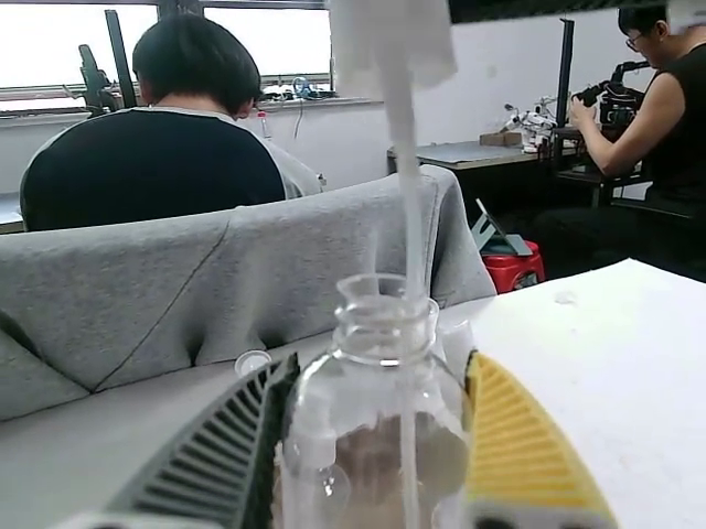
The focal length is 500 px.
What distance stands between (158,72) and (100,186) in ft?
0.72

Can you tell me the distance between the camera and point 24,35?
151.3 centimetres

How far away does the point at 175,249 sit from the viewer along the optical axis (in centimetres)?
33.3

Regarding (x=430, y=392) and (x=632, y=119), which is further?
(x=632, y=119)

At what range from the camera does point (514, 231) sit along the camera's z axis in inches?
59.39

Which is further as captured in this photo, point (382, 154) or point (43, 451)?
point (382, 154)

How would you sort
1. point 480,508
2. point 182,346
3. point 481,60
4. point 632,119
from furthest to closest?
point 481,60 > point 632,119 > point 182,346 > point 480,508

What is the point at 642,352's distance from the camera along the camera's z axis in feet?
1.54

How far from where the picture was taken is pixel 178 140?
59.1 centimetres

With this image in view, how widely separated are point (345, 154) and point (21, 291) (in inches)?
69.79

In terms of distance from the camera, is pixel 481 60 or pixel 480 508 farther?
pixel 481 60

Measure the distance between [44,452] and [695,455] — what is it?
474 mm

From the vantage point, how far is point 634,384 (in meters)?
0.43

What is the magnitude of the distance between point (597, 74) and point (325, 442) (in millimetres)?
2498

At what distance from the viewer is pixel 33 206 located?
55.9cm

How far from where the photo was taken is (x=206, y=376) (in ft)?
1.46

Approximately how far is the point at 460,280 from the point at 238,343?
0.801 feet

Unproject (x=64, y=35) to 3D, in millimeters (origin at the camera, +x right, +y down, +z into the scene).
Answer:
(-900, -714, 1544)

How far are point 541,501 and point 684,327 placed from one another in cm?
52.5

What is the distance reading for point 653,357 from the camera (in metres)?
0.46

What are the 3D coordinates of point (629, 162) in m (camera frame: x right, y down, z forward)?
(0.703, -0.264, 1.278)

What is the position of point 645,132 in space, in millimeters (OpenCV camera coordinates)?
(698, -318, 1195)

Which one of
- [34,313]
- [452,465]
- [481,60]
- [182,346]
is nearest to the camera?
[452,465]
